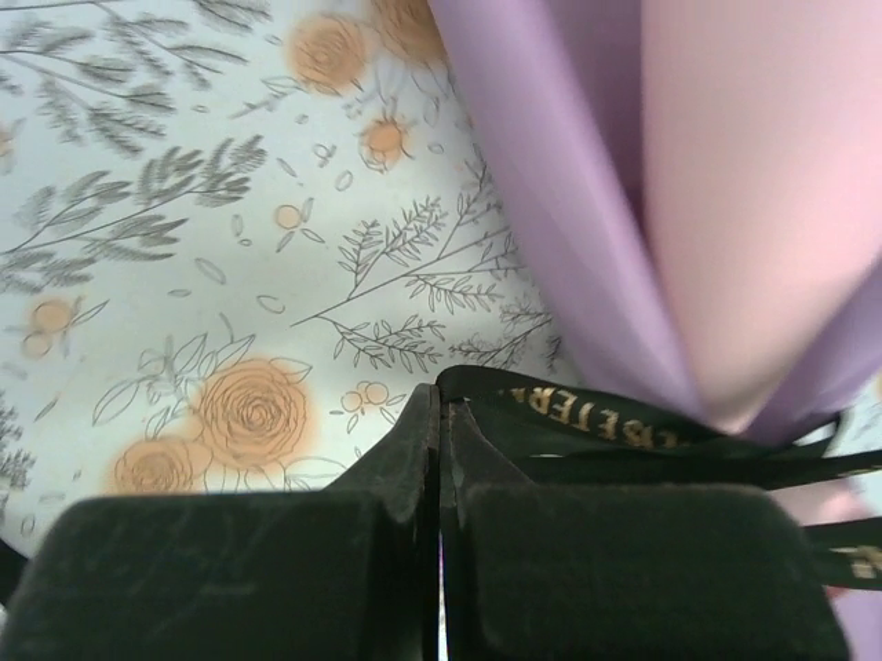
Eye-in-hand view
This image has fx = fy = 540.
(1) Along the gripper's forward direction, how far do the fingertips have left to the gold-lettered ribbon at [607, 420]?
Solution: about 0.7 centimetres
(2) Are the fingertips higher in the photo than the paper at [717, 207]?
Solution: no
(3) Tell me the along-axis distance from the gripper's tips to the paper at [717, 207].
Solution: about 5.9 centimetres
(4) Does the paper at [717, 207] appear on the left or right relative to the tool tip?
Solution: right
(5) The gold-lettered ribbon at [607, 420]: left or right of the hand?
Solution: right
